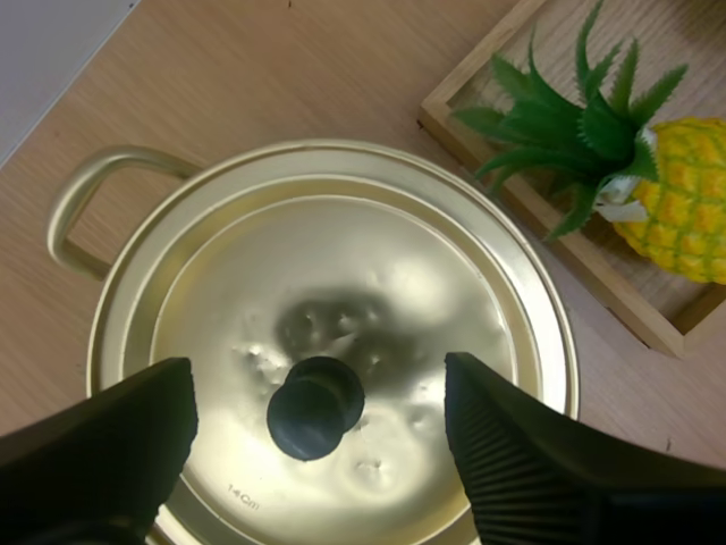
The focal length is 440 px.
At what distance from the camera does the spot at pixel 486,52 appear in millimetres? 191
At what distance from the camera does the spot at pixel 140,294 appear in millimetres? 154
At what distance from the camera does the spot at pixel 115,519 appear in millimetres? 80
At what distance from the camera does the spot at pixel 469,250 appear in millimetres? 148
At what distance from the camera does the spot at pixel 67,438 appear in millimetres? 69
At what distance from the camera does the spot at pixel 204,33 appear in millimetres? 223
